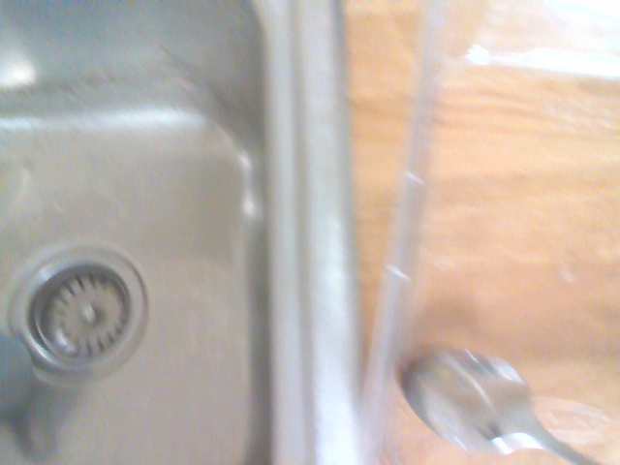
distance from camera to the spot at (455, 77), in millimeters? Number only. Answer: 523
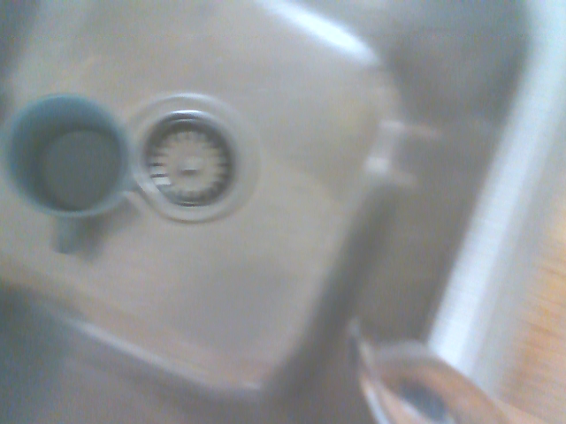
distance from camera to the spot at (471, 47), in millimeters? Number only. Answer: 425
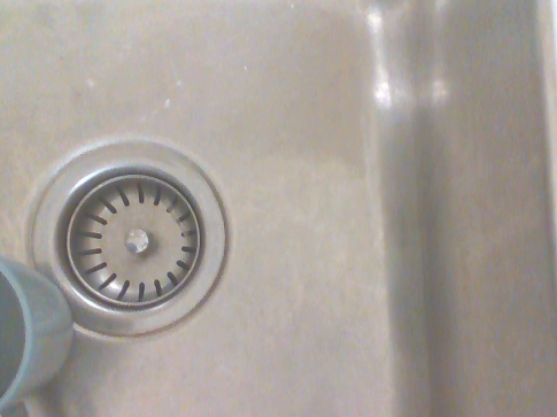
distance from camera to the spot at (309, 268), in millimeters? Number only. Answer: 418
